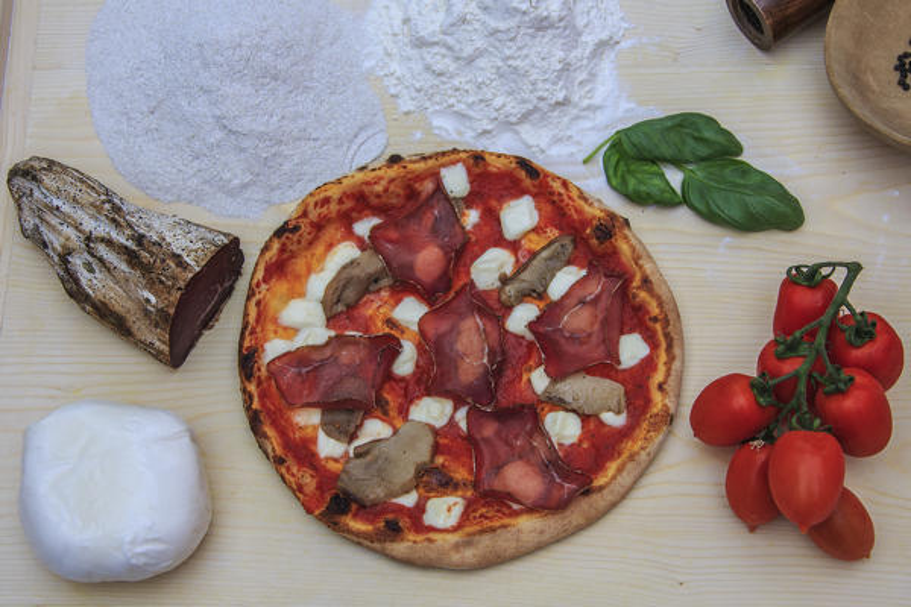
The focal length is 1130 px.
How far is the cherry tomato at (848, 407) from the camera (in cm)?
70.2
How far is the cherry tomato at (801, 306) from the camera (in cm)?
74.2
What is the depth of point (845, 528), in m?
0.718
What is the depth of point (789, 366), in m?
0.729
